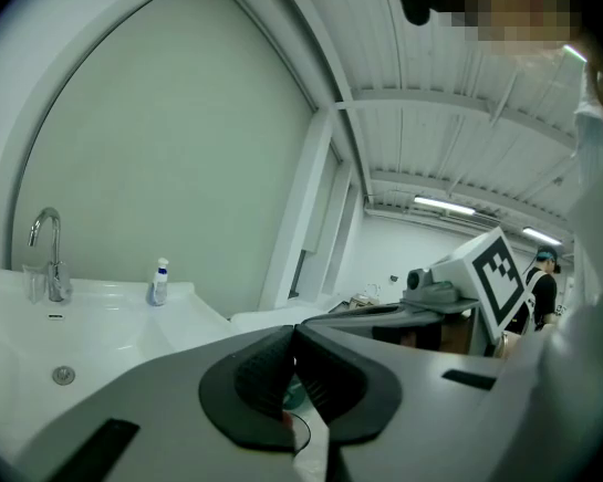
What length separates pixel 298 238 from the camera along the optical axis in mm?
1357

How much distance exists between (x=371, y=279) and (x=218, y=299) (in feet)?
11.550

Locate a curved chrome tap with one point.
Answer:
(54, 278)

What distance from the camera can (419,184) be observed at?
2.375 meters

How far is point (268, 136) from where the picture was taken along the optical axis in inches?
39.02

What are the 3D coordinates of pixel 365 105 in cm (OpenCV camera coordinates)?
(62.6, -130.9, 131.7)

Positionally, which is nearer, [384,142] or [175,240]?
[175,240]

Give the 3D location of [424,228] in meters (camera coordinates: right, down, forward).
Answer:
(2.843, -0.317, 3.401)

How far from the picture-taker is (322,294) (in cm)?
269.4

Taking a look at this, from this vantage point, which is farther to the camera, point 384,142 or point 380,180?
point 380,180

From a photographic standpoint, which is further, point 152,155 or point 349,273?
point 349,273

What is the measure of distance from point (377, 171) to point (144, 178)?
309.9 centimetres

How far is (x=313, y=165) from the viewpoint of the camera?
4.402ft

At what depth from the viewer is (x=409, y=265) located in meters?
3.421

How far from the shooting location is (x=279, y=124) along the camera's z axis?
1.050m

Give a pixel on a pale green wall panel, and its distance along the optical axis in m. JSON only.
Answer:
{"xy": [186, 136], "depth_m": 0.562}

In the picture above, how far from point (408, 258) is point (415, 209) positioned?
43.61 inches

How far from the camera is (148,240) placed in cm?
52.5

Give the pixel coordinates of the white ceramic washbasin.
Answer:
(8, 335)

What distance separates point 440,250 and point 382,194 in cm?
188.6
